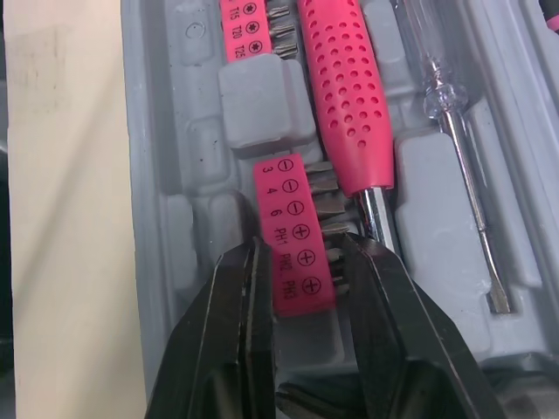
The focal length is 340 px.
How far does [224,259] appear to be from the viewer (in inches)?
3.24

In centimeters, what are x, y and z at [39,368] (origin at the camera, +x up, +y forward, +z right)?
(-5.7, 12.3, -8.7)

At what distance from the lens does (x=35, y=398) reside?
12.1cm

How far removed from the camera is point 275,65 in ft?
0.368

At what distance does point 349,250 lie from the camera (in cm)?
9.2

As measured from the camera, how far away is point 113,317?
123 millimetres

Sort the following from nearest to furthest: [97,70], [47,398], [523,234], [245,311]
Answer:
[245,311], [523,234], [47,398], [97,70]

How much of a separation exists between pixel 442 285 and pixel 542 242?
0.028 metres

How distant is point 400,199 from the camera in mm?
101

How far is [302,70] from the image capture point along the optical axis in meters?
0.118

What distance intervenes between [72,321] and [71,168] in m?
0.060

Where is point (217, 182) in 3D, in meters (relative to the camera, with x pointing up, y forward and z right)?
(0.009, 0.117, -0.022)

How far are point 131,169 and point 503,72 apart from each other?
115 mm

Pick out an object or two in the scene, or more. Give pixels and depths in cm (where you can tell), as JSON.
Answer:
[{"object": "pink screwdriver", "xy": [344, 97], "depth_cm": 10.5}, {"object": "thin clear tester", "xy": [466, 168]}, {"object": "pink bit strip", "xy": [284, 201], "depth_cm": 10.3}]

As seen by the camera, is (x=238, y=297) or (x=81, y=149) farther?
(x=81, y=149)

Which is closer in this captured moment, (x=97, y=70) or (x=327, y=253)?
(x=327, y=253)

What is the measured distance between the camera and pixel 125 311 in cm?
12.2

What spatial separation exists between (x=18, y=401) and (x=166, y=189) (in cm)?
9.4
